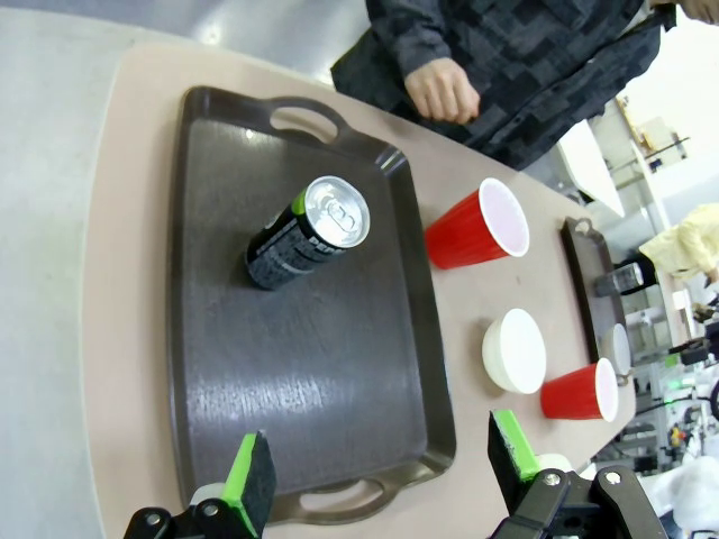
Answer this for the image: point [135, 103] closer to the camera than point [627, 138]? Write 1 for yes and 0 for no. 1
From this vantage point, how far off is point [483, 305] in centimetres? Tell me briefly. Somewhere near 55.7 cm.
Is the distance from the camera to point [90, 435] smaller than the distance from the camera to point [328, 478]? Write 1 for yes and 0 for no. 1
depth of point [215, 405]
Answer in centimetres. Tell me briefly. Around 30.3 cm.
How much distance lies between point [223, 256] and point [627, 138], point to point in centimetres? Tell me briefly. roughly 383.7 cm
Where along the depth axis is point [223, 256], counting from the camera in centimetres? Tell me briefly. Approximately 34.2 cm.
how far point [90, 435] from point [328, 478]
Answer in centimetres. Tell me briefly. About 21.1 cm.
